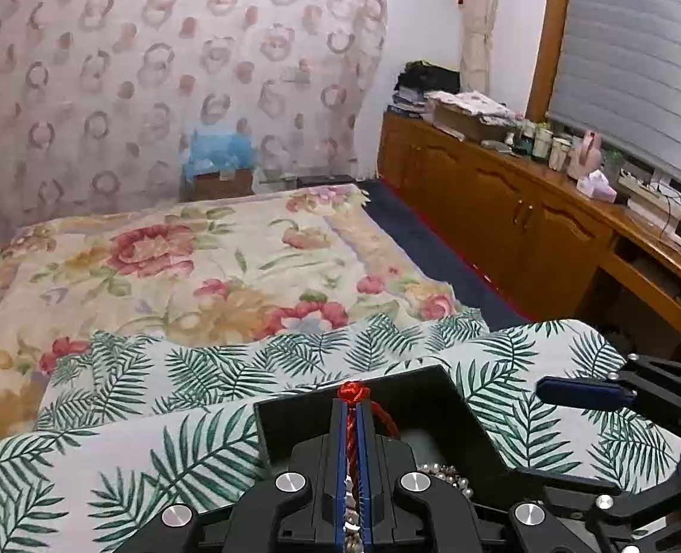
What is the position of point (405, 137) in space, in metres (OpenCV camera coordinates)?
(0.361, -0.805, 1.968)

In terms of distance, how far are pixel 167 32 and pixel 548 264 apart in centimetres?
200.6

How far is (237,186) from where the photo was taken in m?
1.698

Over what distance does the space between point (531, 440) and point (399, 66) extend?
221.0 centimetres

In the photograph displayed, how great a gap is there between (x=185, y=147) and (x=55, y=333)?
135.8cm

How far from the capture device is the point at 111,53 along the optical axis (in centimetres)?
125.1

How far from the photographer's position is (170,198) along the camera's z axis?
1.795 metres

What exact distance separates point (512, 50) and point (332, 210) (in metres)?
1.467

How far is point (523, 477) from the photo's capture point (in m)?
0.127

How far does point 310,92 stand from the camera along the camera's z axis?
182.2cm

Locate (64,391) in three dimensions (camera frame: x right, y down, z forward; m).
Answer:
(-0.496, 0.185, 0.490)

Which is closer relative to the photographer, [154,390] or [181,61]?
[154,390]

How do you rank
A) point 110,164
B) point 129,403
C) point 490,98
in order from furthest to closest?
point 490,98 > point 110,164 > point 129,403

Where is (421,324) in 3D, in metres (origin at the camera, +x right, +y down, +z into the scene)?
(0.175, 0.101, 0.766)

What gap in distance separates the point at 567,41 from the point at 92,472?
2.220 meters

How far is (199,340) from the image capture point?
670 mm

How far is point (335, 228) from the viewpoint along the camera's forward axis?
45.45 inches

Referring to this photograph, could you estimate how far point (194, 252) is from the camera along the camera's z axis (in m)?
0.964

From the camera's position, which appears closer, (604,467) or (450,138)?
(604,467)

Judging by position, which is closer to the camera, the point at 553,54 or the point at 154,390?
the point at 154,390

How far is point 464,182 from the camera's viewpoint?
1.623 metres

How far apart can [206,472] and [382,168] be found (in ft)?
7.246

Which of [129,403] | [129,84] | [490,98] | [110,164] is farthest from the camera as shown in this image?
[490,98]
